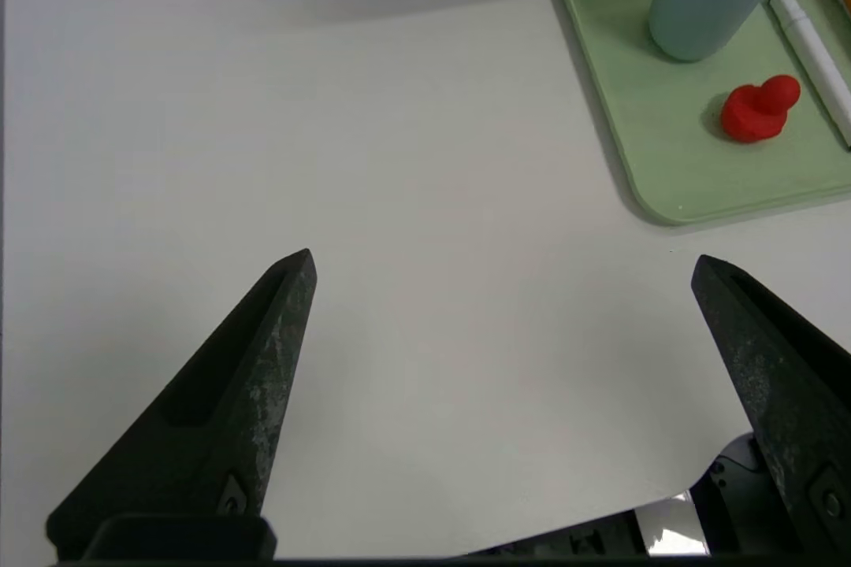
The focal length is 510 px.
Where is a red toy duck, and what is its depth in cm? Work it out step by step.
Position in the image: (753, 115)
Endpoints: (755, 86), (770, 137)
Apparent size = √((770 − 755)² + (137 − 86)²) = 53 px
True size ≈ 3.9 cm
Depth = focal length × true size ÷ apparent size = 510 × 3.9 ÷ 53 = 37.5 cm
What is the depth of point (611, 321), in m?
0.338
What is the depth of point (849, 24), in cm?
41.4
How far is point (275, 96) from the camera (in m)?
0.374
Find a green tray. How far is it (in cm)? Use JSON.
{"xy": [704, 178], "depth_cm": 36.9}
